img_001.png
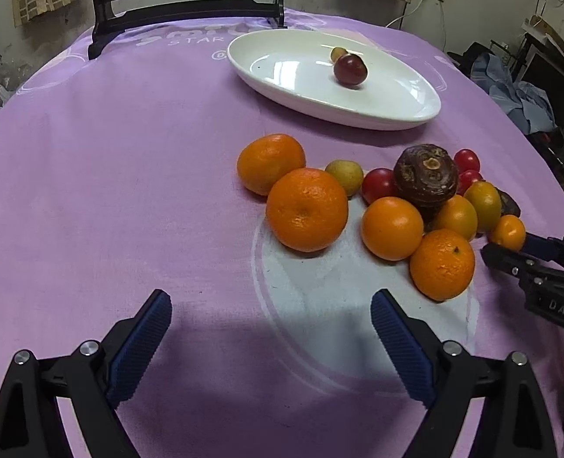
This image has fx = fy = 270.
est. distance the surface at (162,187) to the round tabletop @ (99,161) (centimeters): 7.0
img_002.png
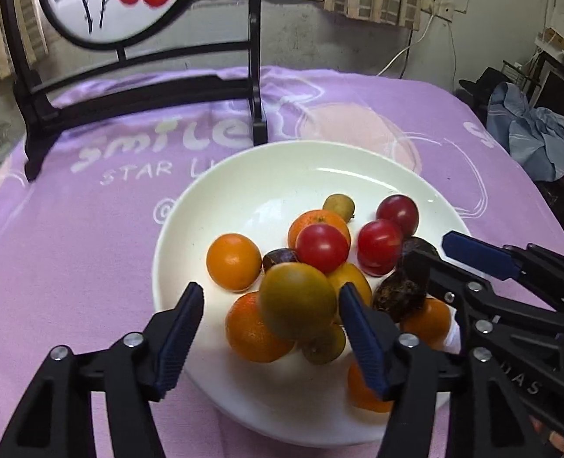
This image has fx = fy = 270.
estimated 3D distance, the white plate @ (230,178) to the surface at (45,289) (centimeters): 20.5
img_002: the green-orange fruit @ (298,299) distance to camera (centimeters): 11.6
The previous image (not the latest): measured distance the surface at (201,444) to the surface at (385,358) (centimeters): 10.4
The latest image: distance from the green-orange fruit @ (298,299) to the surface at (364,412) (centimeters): 9.0
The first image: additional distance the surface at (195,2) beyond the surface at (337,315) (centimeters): 20.3
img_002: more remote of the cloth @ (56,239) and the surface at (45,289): cloth @ (56,239)
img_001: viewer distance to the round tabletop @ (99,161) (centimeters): 17.6
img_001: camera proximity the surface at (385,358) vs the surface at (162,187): surface at (385,358)
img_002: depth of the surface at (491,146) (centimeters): 33.8
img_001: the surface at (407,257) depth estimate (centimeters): 14.7
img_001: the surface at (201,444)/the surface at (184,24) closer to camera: surface at (201,444)
